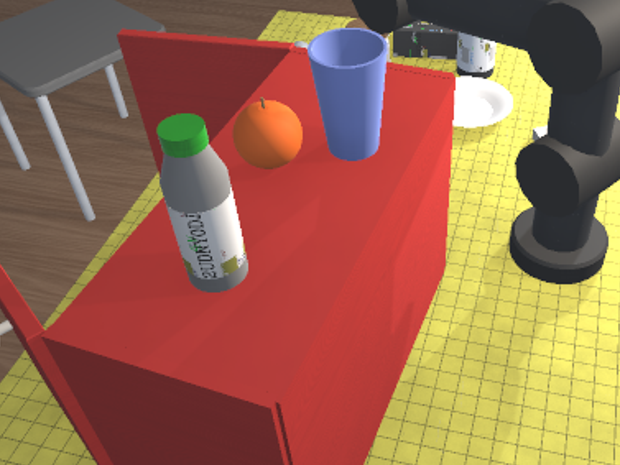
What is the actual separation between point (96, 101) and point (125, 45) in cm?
198.7

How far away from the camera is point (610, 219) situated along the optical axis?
96.7 cm

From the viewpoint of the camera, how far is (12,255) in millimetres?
2179

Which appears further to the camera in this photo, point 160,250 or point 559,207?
point 559,207

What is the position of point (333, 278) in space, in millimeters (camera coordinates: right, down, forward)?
(17, 35, 547)

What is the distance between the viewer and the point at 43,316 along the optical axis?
1994mm

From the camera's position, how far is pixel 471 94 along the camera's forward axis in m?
1.20

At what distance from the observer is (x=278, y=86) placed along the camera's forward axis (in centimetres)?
74.7

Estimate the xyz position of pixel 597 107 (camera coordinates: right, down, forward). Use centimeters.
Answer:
(30.0, -13.1, 74.1)

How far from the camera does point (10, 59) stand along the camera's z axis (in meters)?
2.06

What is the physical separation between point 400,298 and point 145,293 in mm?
274

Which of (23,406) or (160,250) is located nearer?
(160,250)

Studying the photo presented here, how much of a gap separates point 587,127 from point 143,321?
50.3 centimetres

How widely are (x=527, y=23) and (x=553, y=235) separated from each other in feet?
0.86

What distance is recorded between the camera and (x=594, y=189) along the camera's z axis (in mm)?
793

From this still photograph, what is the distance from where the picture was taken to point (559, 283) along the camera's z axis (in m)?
0.89
